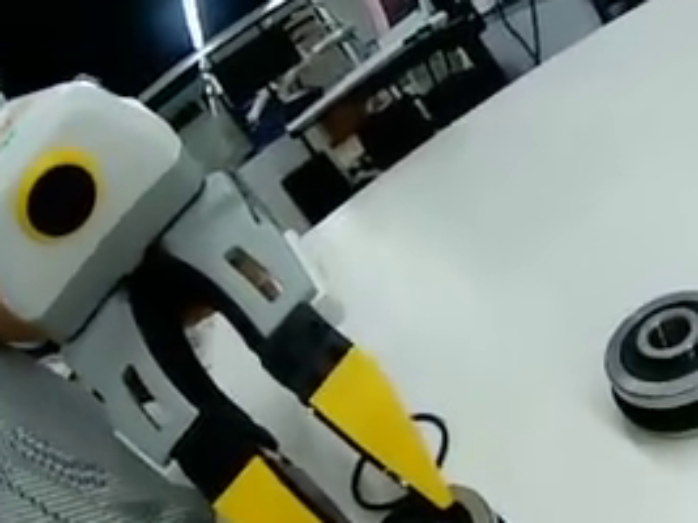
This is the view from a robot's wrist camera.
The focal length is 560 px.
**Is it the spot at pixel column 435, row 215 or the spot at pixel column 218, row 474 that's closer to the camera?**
The spot at pixel column 218, row 474

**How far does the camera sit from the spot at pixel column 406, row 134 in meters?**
About 3.435 metres

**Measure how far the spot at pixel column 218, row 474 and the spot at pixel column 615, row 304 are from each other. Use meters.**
About 0.150 metres

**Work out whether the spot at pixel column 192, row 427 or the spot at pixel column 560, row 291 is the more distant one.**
The spot at pixel column 560, row 291

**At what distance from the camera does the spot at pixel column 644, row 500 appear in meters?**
About 0.116 metres

